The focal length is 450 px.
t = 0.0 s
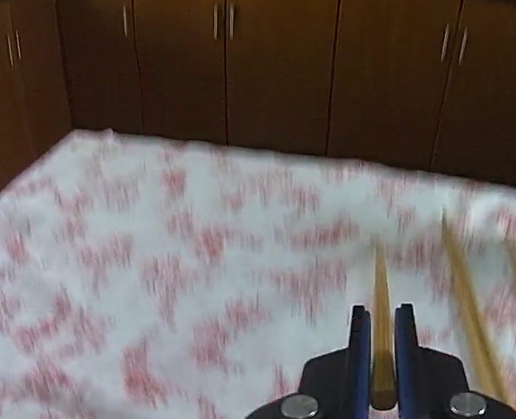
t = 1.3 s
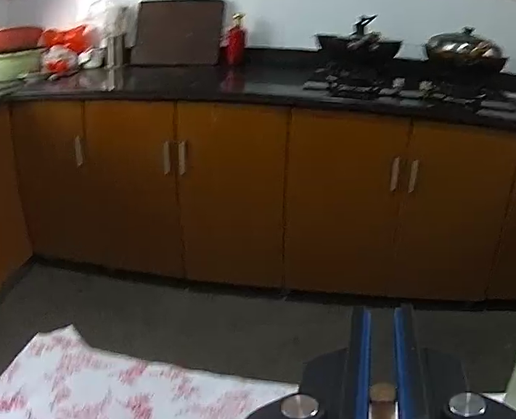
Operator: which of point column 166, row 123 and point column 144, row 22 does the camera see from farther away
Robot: Point column 144, row 22
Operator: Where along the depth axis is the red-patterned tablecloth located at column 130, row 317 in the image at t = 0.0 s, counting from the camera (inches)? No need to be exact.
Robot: 12 inches
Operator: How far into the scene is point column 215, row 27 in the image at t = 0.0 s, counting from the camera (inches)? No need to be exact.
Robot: 56 inches
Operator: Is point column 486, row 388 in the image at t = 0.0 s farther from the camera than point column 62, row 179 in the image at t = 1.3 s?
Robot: No
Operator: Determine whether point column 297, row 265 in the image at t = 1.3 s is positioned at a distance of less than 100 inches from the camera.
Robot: Yes
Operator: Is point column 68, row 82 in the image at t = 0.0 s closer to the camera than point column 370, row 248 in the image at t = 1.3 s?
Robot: No
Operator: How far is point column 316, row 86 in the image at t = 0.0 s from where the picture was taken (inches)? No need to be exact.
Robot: 57 inches
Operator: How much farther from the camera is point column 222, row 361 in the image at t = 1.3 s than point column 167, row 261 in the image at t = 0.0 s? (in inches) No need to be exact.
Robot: 39 inches
